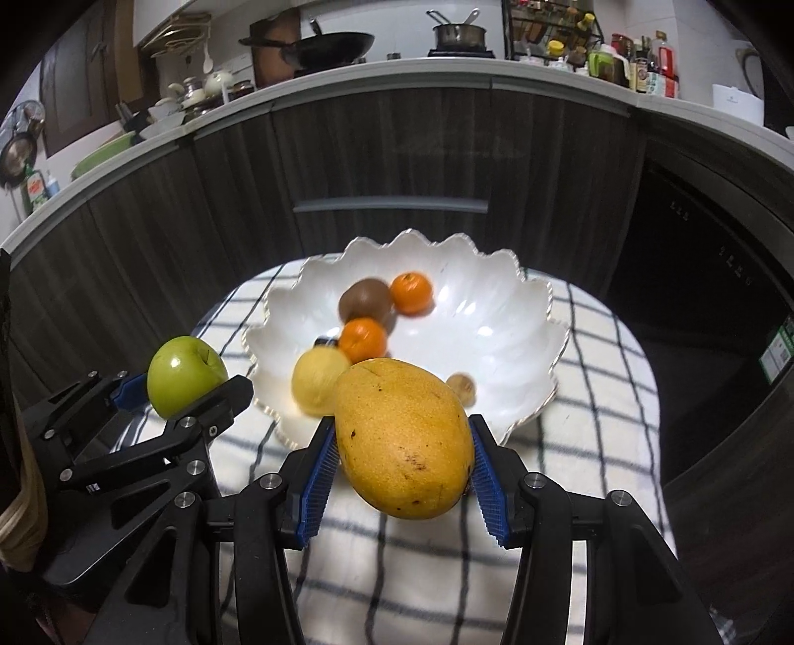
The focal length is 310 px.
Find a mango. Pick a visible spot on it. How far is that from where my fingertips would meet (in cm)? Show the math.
Where the fingertips would meet: pixel (405, 426), depth ≈ 12.9 cm
Mango: pixel (403, 435), depth ≈ 8.9 cm
Forward = object depth - fingertip depth = 8.9 - 12.9 = -4.0 cm
Right of the fingertips ≈ -0.1 cm
Down from the fingertips ≈ -0.8 cm
Distance = sqrt(forward^2 + right^2 + down^2) = sqrt((-4.0)^2 + (-0.1)^2 + (-0.8)^2) = 4.1 cm
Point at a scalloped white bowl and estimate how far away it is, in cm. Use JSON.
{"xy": [489, 325], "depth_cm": 31.3}
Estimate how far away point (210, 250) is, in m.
0.959
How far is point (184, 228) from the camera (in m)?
0.810
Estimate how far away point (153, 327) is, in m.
0.752
